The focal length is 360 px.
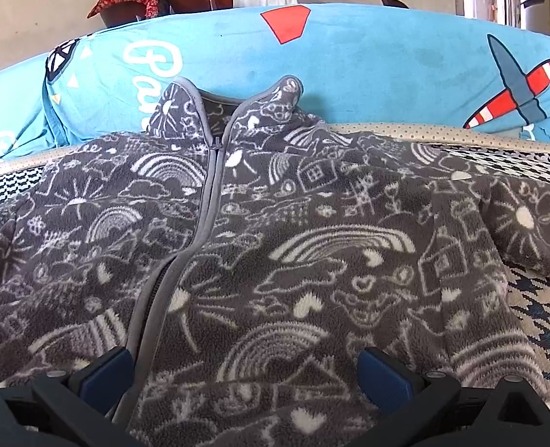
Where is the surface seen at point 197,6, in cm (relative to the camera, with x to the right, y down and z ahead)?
(-29.6, -91.9, 129.5)

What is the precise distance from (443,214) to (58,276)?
0.779 feet

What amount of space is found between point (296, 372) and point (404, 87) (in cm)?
37.2

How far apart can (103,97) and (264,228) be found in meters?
0.351

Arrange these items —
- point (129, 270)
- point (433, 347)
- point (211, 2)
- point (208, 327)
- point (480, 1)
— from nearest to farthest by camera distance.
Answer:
point (433, 347) → point (208, 327) → point (129, 270) → point (211, 2) → point (480, 1)

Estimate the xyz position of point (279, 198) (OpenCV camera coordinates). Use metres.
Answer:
(0.003, -0.018, 0.265)

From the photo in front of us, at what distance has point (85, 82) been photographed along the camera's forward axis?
424 mm

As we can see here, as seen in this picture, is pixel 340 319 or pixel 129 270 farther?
pixel 129 270

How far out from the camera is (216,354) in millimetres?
146

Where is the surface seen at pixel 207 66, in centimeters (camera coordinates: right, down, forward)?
(-7.8, -19.4, 40.9)

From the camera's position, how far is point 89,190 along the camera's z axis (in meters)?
0.284

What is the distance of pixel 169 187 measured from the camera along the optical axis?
0.283m

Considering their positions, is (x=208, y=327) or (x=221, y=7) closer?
(x=208, y=327)

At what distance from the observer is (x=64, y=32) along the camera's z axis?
4.700 ft

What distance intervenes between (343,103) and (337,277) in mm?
281

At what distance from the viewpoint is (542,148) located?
36.9cm

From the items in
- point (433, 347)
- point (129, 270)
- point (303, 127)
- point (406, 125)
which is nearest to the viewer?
point (433, 347)

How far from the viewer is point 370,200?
0.787ft

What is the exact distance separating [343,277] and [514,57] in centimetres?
41.9

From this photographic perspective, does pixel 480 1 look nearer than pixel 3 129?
No

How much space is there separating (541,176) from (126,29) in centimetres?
53.2

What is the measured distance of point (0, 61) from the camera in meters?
1.143

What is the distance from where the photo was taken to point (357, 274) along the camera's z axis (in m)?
0.187
